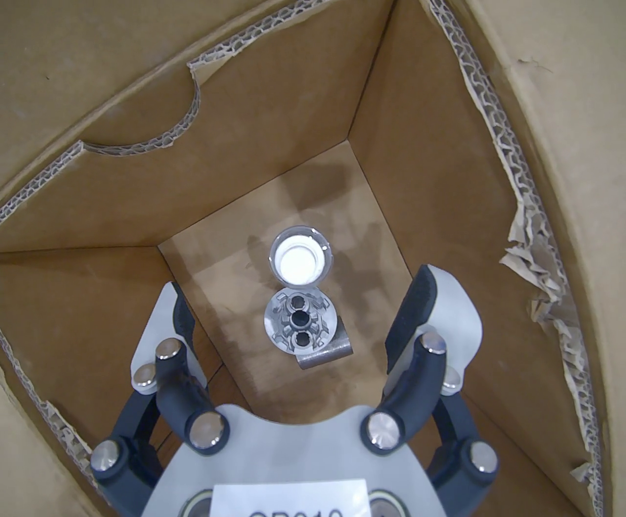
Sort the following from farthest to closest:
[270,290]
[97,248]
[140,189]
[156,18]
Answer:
[270,290] > [97,248] > [140,189] > [156,18]

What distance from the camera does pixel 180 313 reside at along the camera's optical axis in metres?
0.099

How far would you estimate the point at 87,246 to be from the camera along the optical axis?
15.7cm

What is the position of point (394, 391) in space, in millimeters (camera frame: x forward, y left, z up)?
(67, -25, -39)

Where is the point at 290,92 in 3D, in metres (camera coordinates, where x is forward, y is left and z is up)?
(0.116, 0.009, 0.083)

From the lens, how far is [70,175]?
9.3 cm

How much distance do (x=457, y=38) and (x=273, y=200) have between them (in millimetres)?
175

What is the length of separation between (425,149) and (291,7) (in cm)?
8.6

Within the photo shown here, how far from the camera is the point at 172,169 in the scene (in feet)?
0.421

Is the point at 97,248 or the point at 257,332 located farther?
the point at 257,332

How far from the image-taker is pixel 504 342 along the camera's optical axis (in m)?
0.131

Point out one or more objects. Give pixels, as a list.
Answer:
- round clear lid (300, 260)

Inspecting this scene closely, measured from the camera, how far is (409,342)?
77mm

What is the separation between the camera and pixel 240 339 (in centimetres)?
24.2

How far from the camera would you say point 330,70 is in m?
0.113

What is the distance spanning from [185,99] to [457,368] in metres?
0.141

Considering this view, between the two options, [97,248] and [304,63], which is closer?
[304,63]

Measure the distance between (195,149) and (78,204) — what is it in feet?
0.213
